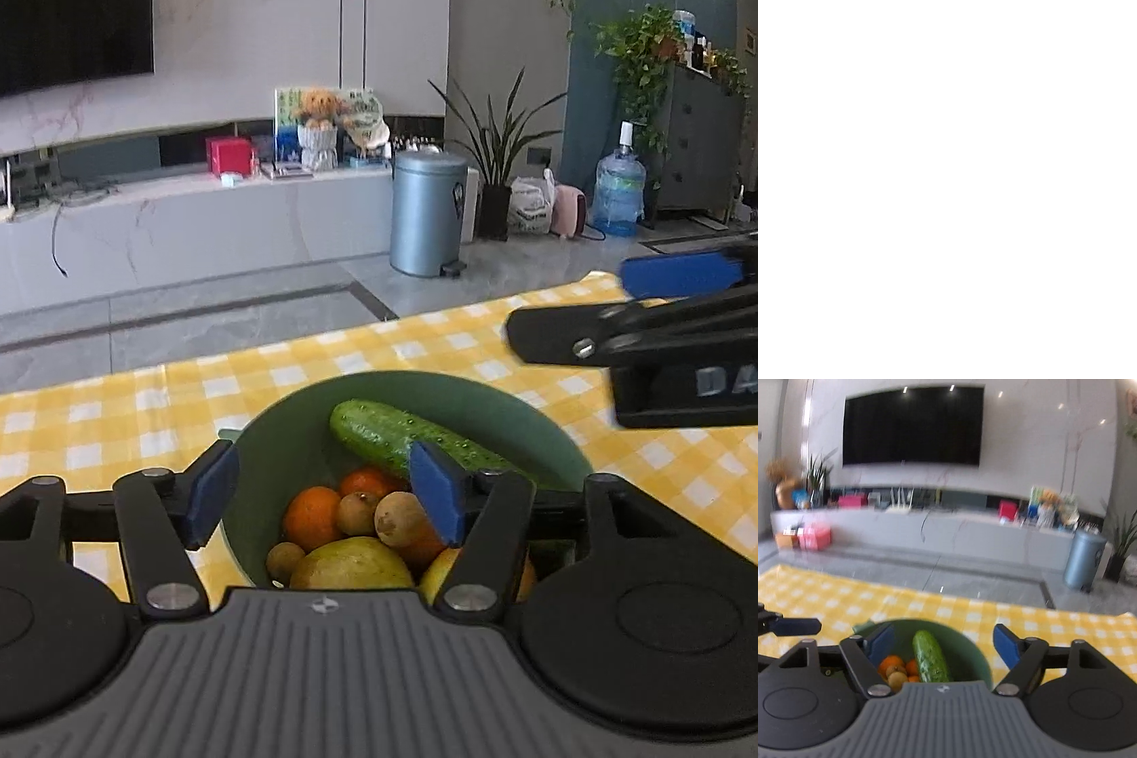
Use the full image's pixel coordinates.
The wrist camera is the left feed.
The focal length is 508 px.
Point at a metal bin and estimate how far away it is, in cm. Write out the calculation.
Position in the image: (427, 216)
Opposite edges: (392, 210), (463, 213)
Size in the image = √((463 - 392)² + (213 - 210)²) = 71 px
Real size ≈ 24.3 cm
Distance from the camera = focal length · real size / size in the image = 508 · 24.3 / 71 = 173.9 cm
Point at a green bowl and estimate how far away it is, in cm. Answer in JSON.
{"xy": [295, 420], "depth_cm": 30.0}
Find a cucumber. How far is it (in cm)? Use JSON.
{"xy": [383, 437], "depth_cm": 27.8}
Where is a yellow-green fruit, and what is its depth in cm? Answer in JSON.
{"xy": [349, 565], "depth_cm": 21.8}
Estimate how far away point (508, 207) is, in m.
2.07
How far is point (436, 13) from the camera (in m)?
1.76
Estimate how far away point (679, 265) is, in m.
0.17
